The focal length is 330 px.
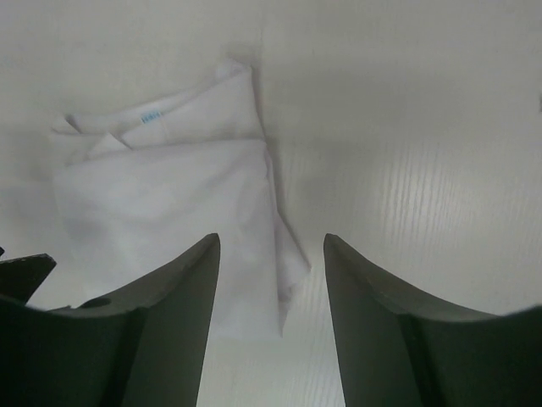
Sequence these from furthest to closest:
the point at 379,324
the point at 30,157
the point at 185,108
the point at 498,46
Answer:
the point at 30,157 → the point at 185,108 → the point at 498,46 → the point at 379,324

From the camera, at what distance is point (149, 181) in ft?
1.038

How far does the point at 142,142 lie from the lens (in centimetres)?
31.2

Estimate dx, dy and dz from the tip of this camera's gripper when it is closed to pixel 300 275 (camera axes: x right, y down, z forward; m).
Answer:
(0.026, 0.042, 0.144)

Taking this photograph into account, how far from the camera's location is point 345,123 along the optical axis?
264 millimetres

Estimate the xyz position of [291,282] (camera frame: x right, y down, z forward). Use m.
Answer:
(0.018, 0.067, 0.296)

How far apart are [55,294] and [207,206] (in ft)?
0.727

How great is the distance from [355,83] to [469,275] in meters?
0.176

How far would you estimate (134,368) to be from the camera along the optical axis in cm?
6.1

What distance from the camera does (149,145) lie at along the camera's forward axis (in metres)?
0.310

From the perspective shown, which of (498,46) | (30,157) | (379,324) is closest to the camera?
(379,324)

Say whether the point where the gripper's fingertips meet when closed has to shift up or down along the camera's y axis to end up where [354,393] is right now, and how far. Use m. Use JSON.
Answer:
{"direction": "down", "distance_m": 0.037}

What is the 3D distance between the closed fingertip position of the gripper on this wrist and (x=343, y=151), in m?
0.147

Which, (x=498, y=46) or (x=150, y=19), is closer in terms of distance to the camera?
(x=498, y=46)

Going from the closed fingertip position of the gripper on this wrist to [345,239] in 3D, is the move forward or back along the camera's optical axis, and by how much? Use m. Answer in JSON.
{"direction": "forward", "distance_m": 0.129}

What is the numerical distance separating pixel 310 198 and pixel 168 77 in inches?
6.69

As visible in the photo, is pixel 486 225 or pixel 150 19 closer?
pixel 486 225

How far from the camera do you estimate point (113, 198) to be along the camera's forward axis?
1.086ft

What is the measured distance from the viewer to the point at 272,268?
0.298 m

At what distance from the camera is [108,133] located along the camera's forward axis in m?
0.321

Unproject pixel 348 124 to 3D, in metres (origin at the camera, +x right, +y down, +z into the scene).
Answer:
(0.061, -0.067, 0.264)

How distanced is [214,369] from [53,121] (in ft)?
0.988

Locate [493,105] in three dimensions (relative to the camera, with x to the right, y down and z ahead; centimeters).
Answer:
(16.0, -7.4, 23.6)

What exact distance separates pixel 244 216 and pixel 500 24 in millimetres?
240

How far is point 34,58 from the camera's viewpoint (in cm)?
33.3

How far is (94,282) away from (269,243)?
20.4 cm

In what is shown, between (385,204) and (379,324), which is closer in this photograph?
(379,324)
